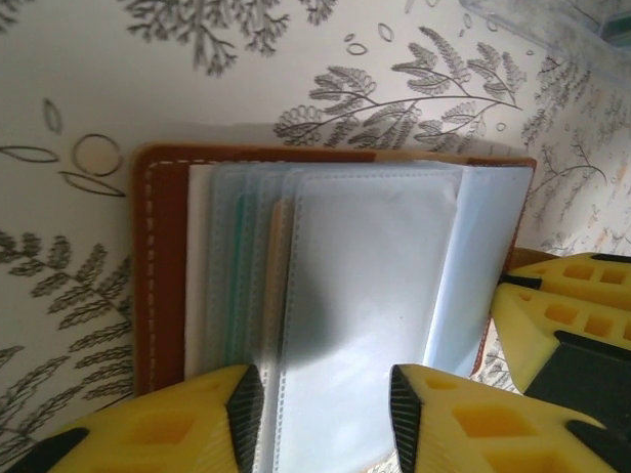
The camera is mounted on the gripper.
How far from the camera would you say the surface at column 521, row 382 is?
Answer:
Around 0.153 meters.
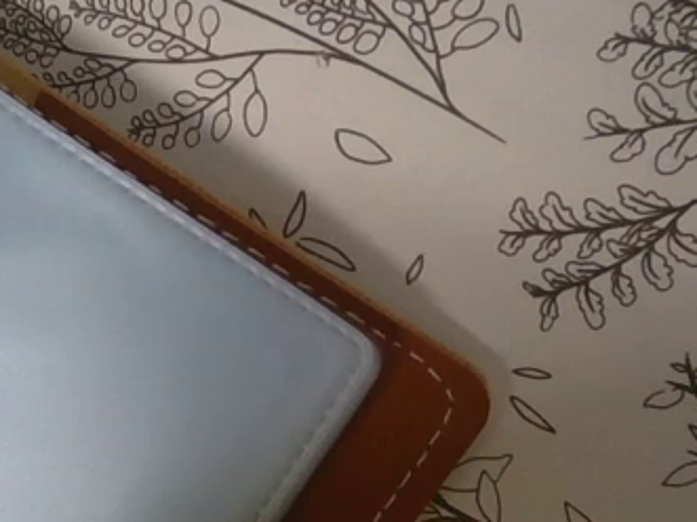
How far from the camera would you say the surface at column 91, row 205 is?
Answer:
Around 0.084 meters.
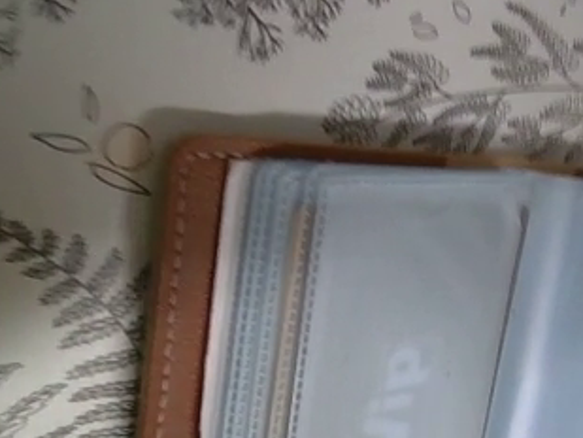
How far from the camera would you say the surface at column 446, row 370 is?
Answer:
Around 0.149 meters.
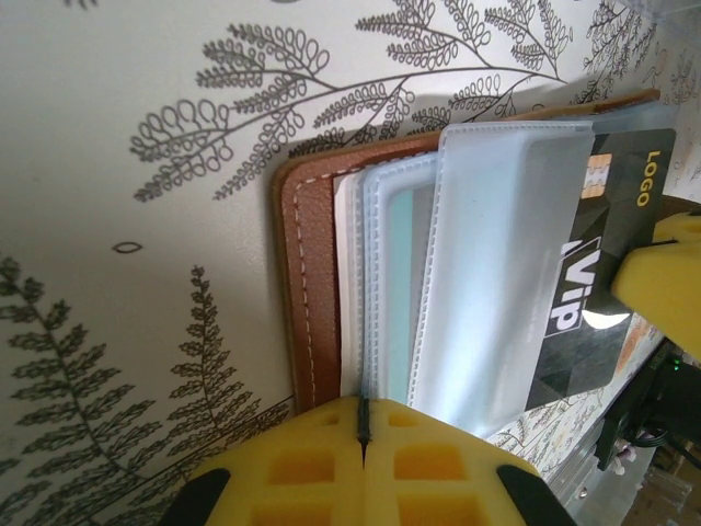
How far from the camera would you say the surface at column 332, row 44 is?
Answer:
Around 0.064 meters.
